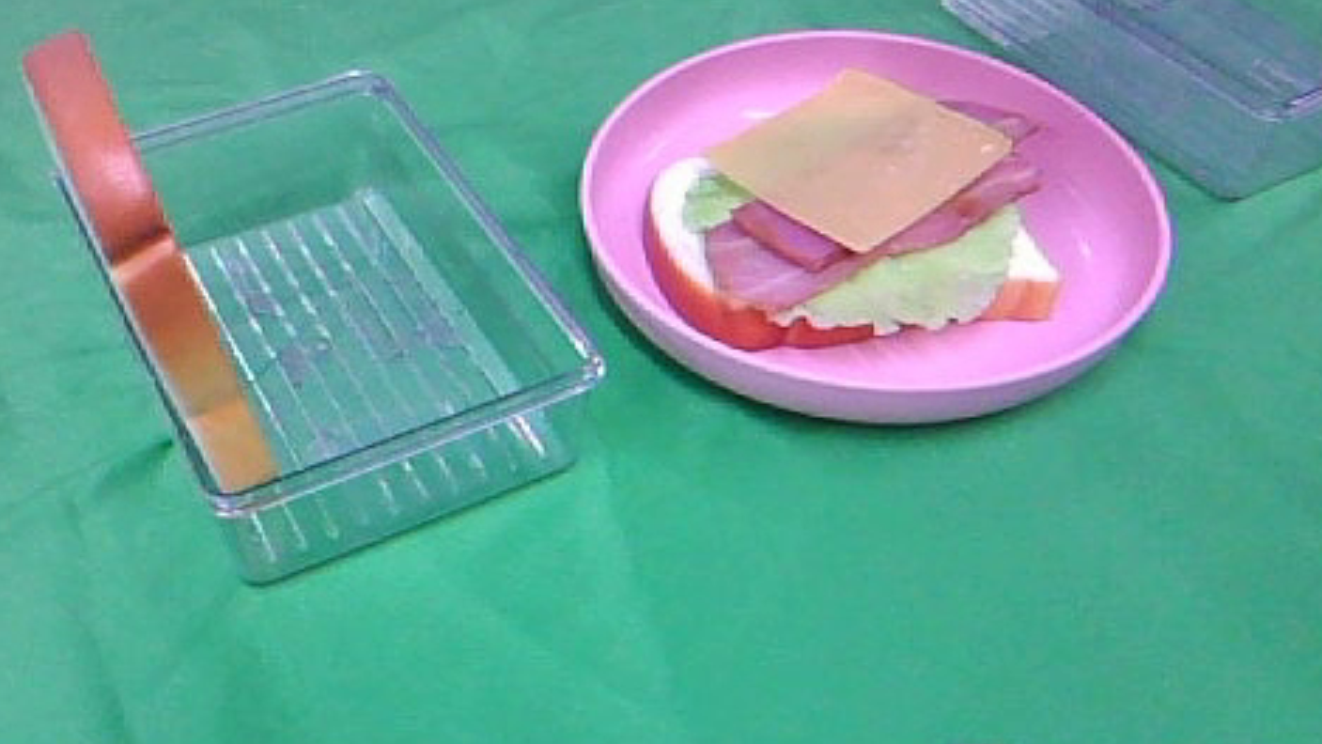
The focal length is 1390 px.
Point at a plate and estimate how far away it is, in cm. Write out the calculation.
Pixel: (1097, 215)
Endpoints: (584, 226), (1168, 226)
Size in the image = 1168 - 584 = 584 px
Real size ~ 20.8 cm
Depth = focal length * real size / size in the image = 1390 * 20.8 / 584 = 49.5 cm
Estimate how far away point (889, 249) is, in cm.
49.2
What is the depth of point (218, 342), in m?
0.415
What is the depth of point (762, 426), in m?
0.485
